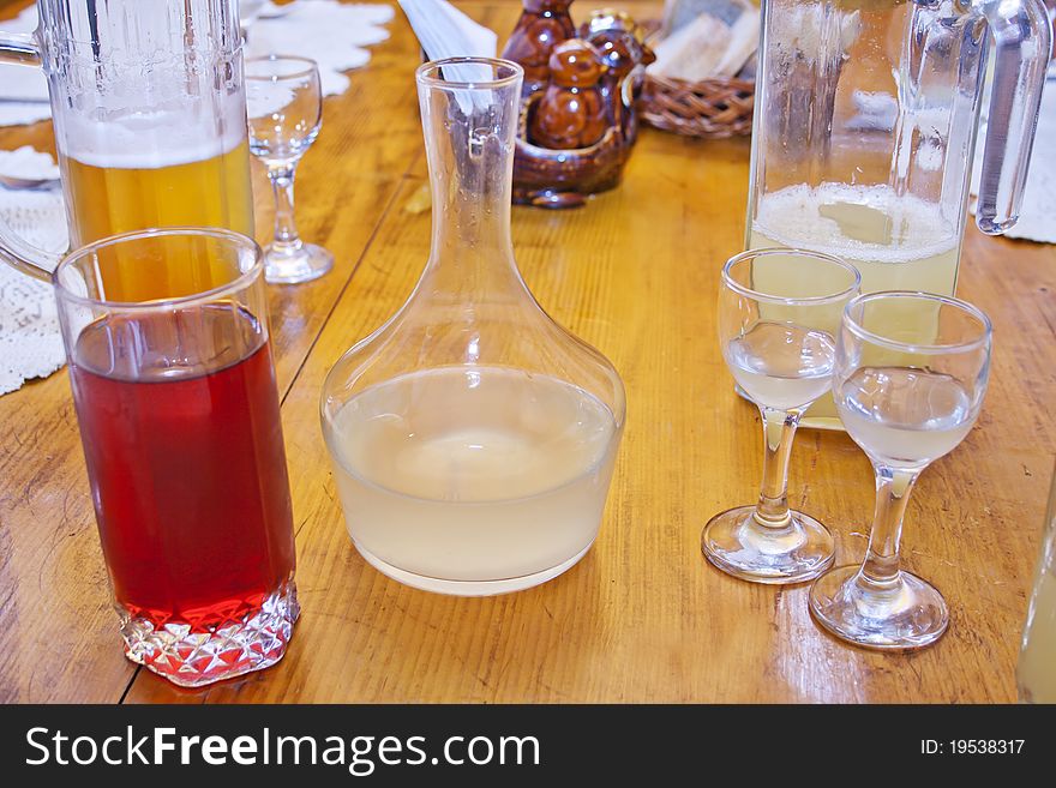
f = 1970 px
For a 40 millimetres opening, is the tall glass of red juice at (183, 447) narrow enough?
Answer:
no
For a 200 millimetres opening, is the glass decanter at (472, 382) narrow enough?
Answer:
yes
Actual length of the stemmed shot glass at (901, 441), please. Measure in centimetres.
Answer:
12.0 centimetres
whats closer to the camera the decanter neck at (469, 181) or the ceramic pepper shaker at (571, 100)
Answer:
the decanter neck
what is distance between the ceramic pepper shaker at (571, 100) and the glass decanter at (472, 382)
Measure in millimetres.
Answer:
346 millimetres
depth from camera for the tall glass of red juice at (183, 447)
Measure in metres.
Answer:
0.632 metres
